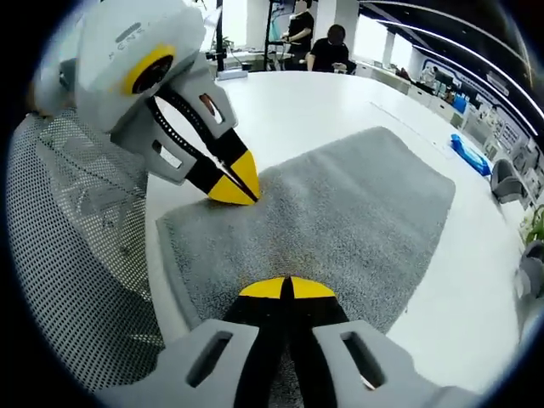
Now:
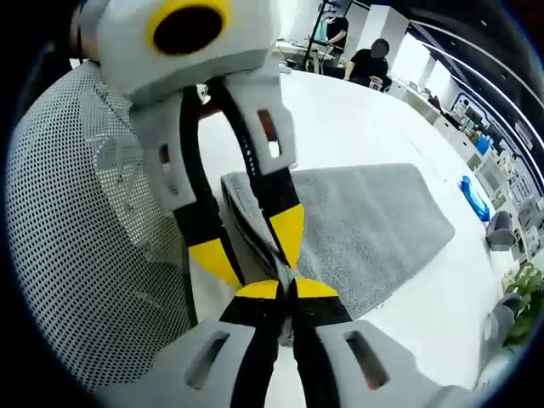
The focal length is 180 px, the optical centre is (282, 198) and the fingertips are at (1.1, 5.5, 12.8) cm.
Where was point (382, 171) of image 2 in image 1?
[353, 141]
